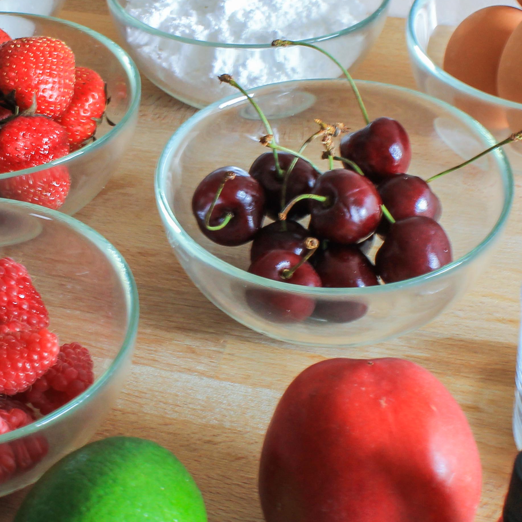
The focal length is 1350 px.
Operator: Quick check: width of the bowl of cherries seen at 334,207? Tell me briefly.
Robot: Something like 11.2cm.
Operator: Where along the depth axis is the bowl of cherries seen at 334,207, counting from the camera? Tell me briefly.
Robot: Depth: 41.1cm.
